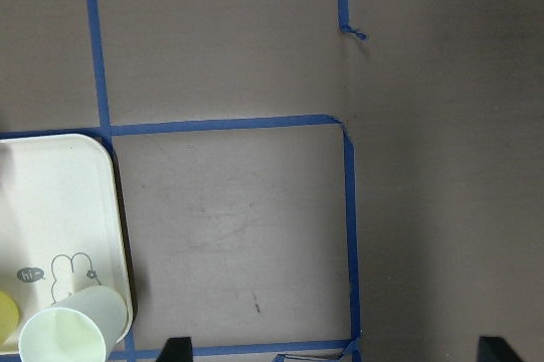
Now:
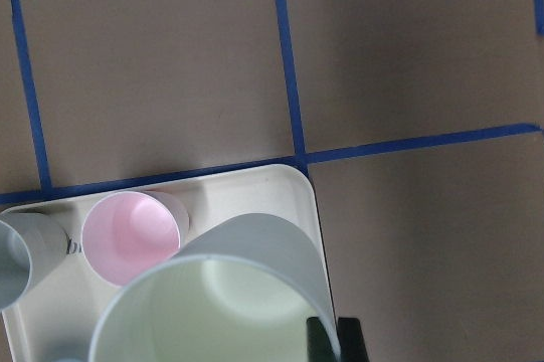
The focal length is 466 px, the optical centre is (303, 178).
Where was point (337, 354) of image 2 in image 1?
on the gripper
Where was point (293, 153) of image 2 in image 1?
[98, 124]
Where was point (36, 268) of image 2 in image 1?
out of view
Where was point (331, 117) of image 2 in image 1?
[136, 93]
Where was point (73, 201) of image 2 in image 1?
out of view
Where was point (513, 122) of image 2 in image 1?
[312, 112]
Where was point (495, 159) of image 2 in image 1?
[293, 146]
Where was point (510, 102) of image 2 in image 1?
[310, 92]
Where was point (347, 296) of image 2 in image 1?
[147, 264]
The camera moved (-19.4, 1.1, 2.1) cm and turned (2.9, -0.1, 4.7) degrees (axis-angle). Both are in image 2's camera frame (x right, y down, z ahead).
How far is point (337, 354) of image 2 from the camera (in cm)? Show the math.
In image 1: it moves with the camera, so can't triangulate
Depth by eye ≈ 13.2 cm
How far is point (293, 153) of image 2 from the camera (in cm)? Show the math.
In image 1: (98, 124)
Lens distortion: small
Without the rotation = (98, 124) rotated by (-2.9, 0.1, -4.7) degrees = (97, 165)
Parallax in x = 97 − 293 = -196 px
Pixels from centre = 97 − 303 = -206 px
Depth = (focal length × move right − pixels from centre × move ahead) ÷ parallax = (466 × (-19.4) − (-206) × 2.1) ÷ (-196) = (-9040.4 − (-432.6)) ÷ (-196) = -8607.8 ÷ (-196) = 43.9 cm
